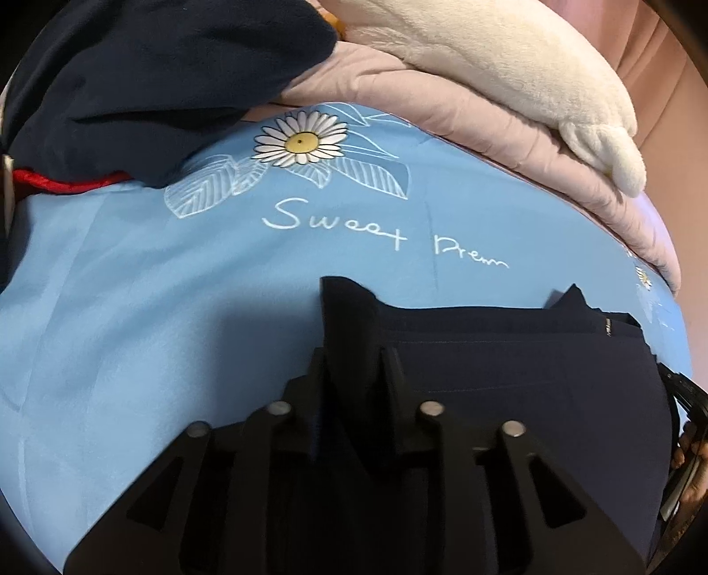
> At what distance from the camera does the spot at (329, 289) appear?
13.3 centimetres.
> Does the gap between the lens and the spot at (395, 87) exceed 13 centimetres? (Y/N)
Y.
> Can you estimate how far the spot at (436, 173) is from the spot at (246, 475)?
23.7 centimetres.
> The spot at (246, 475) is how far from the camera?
5.2 centimetres.
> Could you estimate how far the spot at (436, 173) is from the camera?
21.2 centimetres.
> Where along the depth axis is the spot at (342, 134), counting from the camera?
20.5 centimetres.
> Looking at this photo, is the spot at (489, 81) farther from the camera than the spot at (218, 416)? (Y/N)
Y.
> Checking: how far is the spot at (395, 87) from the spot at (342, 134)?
8.7 centimetres.
